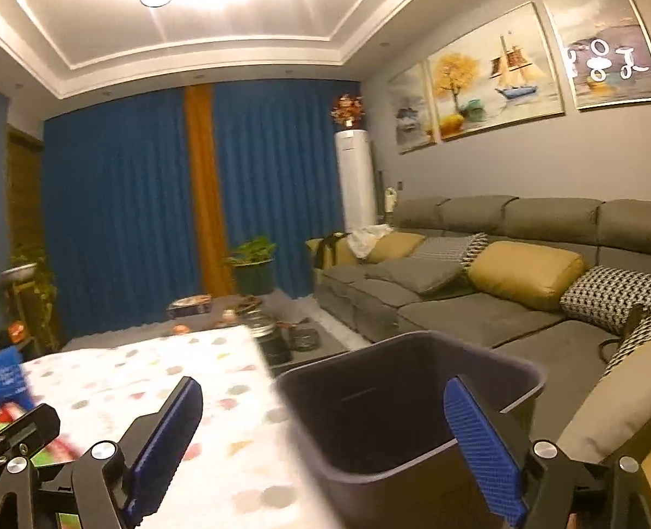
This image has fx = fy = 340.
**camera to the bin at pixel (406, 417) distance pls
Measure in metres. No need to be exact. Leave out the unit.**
0.4

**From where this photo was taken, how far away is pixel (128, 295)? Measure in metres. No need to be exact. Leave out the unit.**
3.0

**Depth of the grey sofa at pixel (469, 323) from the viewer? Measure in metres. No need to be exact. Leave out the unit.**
1.3

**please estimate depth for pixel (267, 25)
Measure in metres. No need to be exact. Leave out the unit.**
2.5

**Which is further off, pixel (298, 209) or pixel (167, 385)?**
pixel (298, 209)

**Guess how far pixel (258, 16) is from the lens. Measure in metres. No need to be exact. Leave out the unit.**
2.4

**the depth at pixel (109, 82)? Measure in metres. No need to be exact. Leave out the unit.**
2.4

